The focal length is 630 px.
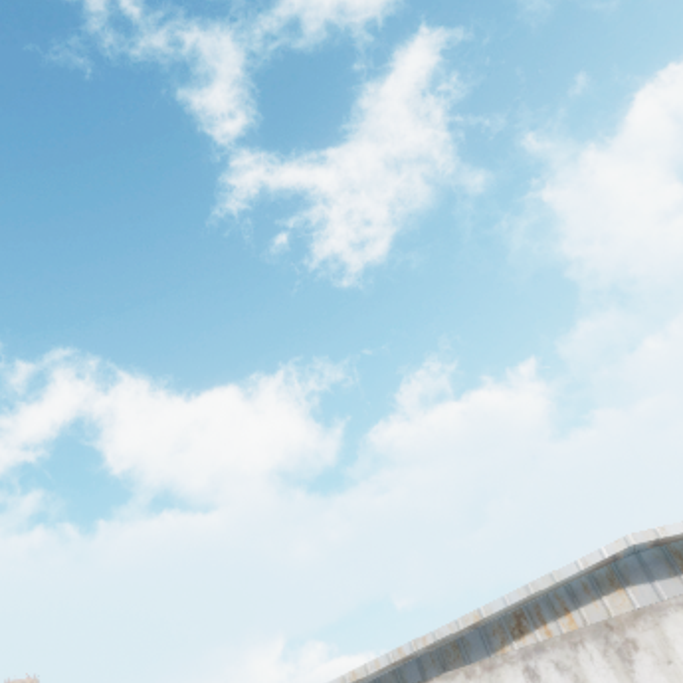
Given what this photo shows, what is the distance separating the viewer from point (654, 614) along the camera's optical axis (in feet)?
40.1

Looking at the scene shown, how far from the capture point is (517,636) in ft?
41.6

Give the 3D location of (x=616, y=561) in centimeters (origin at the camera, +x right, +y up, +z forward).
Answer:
(480, -391, 1275)

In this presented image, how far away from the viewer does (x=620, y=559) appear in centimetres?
1275

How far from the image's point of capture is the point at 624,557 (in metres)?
12.7

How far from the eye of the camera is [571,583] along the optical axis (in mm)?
12813

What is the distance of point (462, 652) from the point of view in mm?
12844

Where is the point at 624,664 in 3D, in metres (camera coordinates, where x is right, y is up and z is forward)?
(4.59, -5.37, 12.03)

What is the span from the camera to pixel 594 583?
12.7m

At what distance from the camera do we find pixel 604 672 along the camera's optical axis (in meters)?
12.1

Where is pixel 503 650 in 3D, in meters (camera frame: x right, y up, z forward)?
(2.77, -5.56, 12.66)

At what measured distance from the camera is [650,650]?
1201 centimetres
